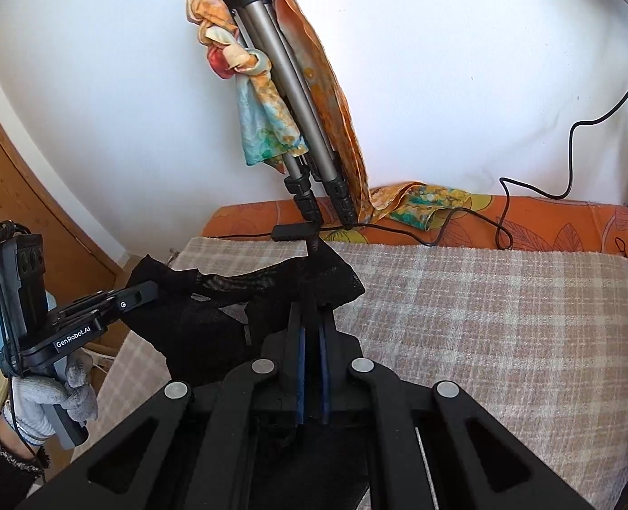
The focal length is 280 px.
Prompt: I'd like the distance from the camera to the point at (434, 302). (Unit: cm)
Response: 22.3

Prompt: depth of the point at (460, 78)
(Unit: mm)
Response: 184

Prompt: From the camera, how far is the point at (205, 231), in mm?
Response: 488

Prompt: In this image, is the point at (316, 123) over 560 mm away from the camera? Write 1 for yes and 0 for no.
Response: 0

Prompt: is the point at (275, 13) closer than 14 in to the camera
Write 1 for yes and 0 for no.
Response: 1

